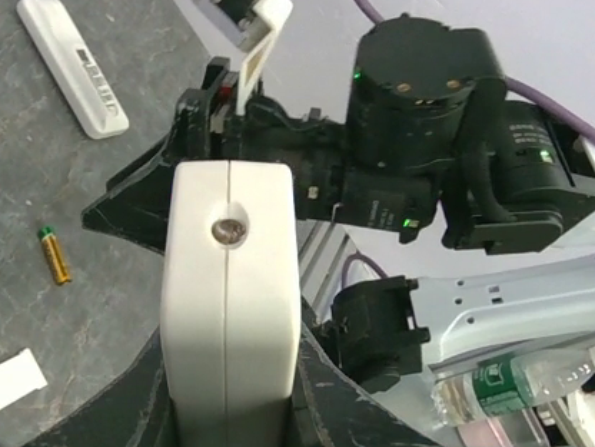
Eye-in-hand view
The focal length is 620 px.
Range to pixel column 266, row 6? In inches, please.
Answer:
12.2in.
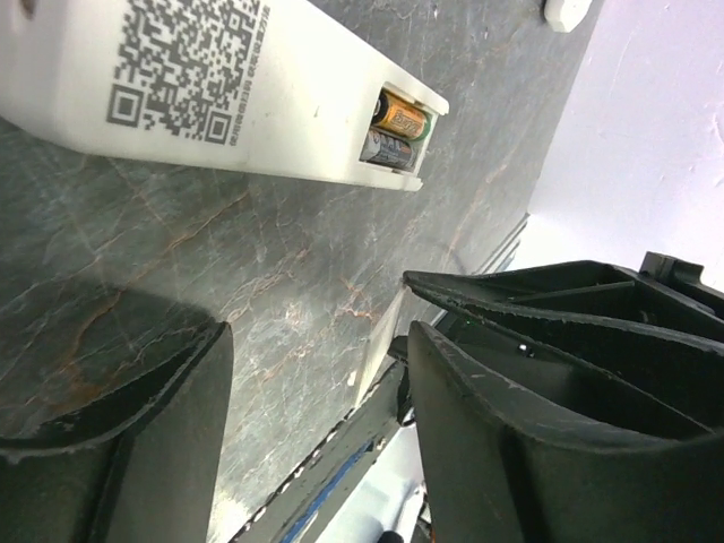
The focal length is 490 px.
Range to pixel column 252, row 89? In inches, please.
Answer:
3.5in.
